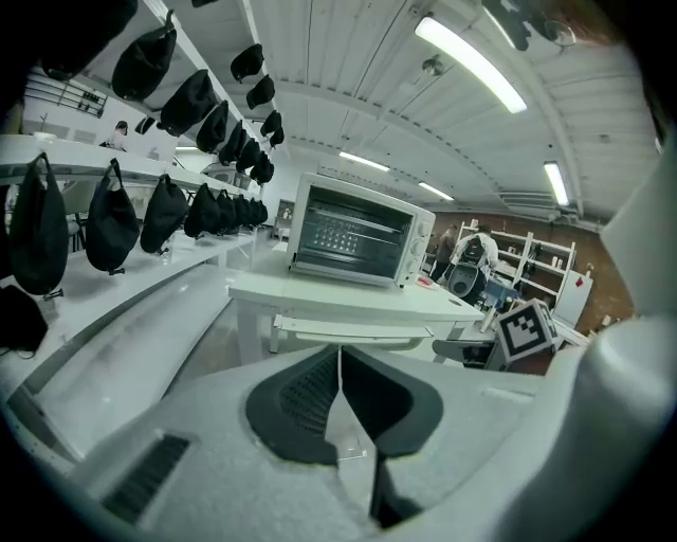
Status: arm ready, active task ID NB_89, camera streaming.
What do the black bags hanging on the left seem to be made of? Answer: They seem to be made of a soft black fabric.
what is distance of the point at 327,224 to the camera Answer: 0.443 meters
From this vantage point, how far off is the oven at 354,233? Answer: 0.462 meters
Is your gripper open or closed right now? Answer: It looks closed.
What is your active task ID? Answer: NB_89
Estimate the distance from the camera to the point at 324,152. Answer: 3.545 meters
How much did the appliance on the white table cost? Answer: I can't tell from the photo.
